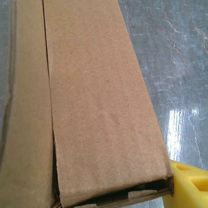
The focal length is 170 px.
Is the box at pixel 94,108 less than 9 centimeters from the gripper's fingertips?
yep
